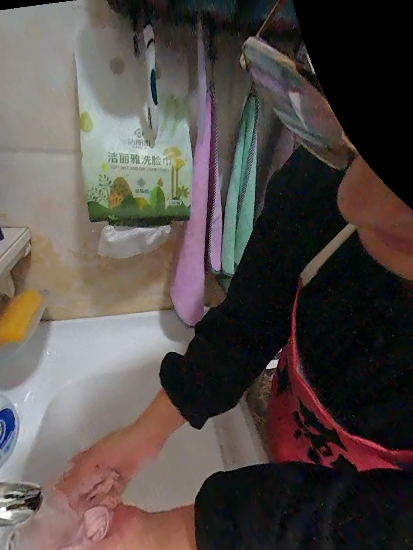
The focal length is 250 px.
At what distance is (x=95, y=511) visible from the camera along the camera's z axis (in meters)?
0.325

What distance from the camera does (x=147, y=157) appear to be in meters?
0.362

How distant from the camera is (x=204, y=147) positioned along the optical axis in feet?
1.323

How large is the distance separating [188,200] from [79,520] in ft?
1.532

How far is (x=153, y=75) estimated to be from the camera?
0.313 meters

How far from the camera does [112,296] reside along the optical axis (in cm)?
58.5

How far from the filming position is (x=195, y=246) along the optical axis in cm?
47.2

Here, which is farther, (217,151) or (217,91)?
(217,151)

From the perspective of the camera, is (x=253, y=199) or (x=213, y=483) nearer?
(x=213, y=483)

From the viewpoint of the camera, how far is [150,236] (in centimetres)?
42.0

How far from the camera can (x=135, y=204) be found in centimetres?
38.4

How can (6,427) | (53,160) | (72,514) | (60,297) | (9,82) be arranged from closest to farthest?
(9,82), (72,514), (6,427), (53,160), (60,297)

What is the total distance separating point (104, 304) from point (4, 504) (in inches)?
14.48

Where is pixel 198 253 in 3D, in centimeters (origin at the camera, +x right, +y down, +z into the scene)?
(-1.4, -4.1, 48.1)

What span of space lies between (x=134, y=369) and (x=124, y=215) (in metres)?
0.347

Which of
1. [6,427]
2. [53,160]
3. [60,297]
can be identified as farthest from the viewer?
[60,297]

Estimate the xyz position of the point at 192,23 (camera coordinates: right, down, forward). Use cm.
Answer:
(-1.8, -31.1, 31.2)

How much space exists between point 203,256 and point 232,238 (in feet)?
0.228

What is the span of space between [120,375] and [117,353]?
0.047m

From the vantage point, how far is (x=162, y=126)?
14.03 inches

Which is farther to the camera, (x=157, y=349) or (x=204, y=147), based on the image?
(x=157, y=349)

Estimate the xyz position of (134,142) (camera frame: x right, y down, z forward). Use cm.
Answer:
(-10.3, -18.9, 35.9)

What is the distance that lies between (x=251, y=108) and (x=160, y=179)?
194mm
